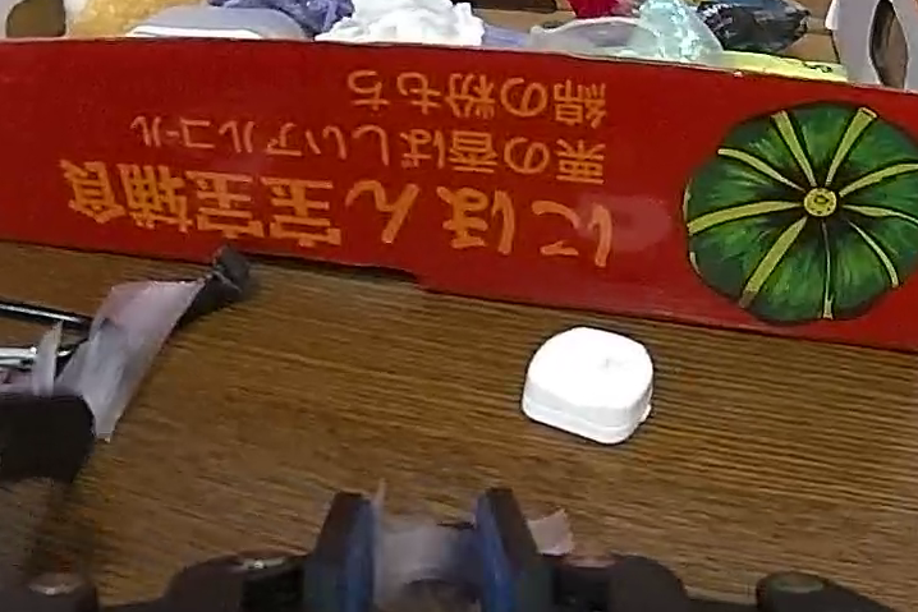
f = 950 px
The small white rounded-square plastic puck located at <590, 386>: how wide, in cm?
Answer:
Around 2.8 cm.
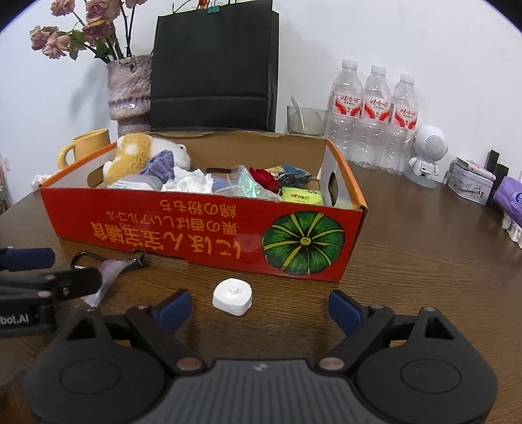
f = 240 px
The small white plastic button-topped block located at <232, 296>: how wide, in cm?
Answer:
Around 2.9 cm.
